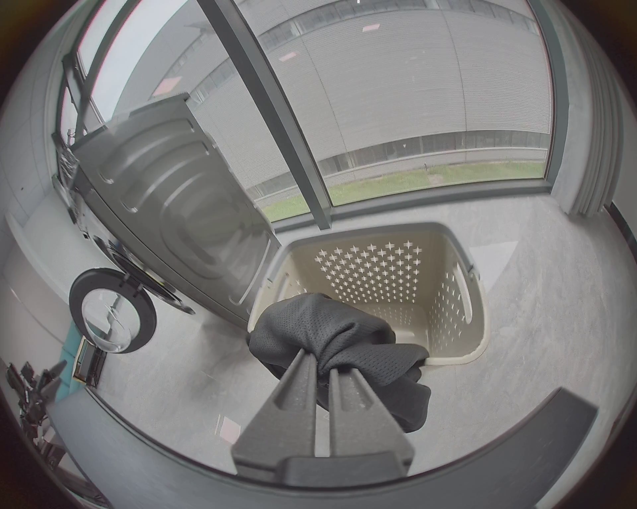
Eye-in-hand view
(1) How far is the spot at (289, 272) to the spot at (380, 264)?
A) 0.224m B) 0.160m C) 0.114m D) 0.314m
Solution: A
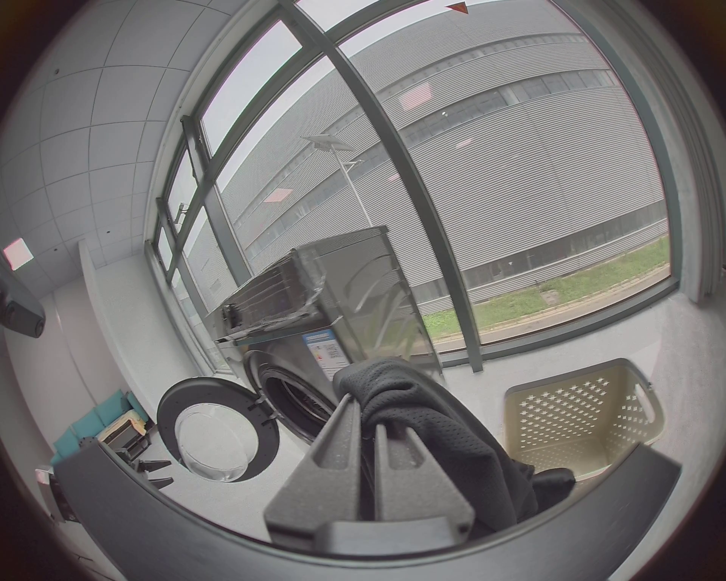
(2) How far is the spot at (401, 313) to the spot at (264, 375)?
A) 0.161m B) 0.259m C) 0.414m D) 0.663m
Solution: C
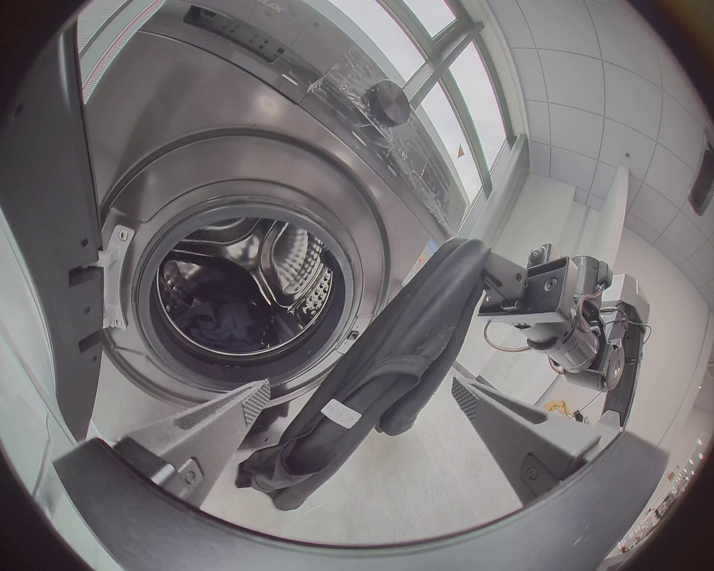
(3) How far is the garment located at (401, 341) to the spot at (219, 369)?
A) 0.332m B) 0.159m
Solution: A
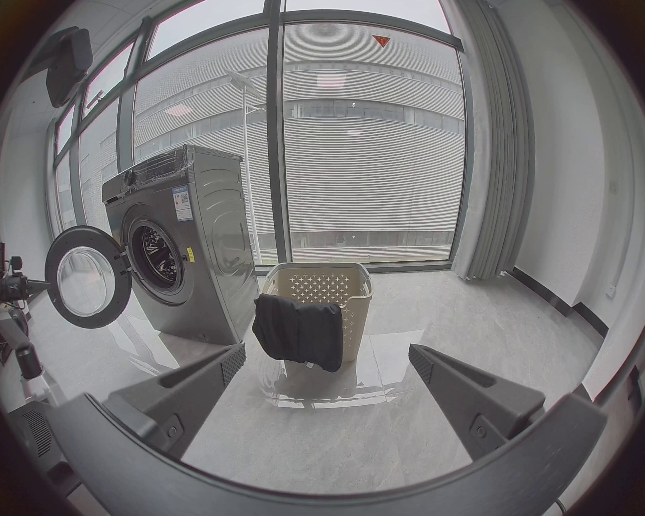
(4) How far is the spot at (403, 220) to the spot at (425, 402)?
A) 1.180m B) 0.734m
Solution: A
